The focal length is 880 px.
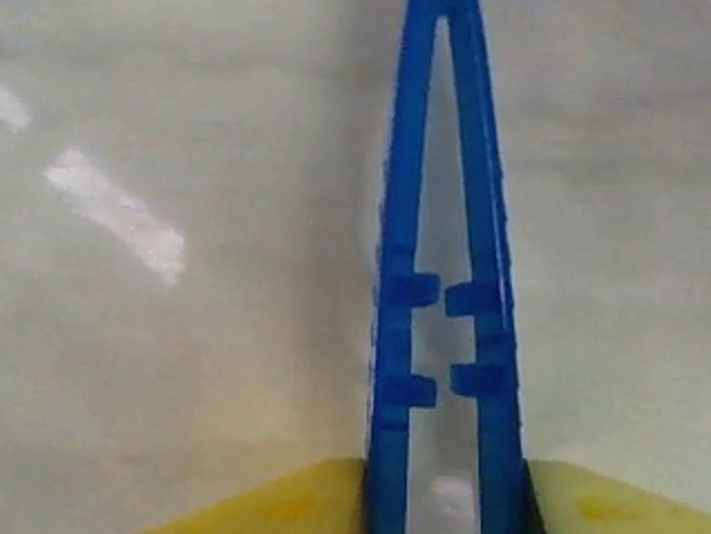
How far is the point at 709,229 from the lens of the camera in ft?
0.290

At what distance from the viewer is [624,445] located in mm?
97

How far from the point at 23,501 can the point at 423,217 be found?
55 mm

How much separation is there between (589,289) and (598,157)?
0.047 ft

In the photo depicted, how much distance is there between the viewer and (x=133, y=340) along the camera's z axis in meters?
0.096

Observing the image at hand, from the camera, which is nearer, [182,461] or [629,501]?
[629,501]

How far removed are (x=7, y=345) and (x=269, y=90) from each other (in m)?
0.039

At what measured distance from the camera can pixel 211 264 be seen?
0.093 metres

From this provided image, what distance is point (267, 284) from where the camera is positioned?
9.3cm

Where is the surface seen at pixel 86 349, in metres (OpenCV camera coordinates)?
(-0.028, 0.008, 0.097)

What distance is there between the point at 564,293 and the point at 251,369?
0.034 m

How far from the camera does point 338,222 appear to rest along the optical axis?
0.090m

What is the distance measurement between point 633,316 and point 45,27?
0.066 metres

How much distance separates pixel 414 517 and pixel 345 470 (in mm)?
17

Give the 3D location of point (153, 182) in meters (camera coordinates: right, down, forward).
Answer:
(-0.020, -0.009, 0.090)

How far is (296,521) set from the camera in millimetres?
79

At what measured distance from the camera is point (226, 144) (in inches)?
3.48

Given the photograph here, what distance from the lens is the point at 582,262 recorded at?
90mm

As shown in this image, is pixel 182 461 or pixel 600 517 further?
pixel 182 461

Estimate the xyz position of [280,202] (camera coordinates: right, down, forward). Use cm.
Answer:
(-0.7, -0.7, 9.0)
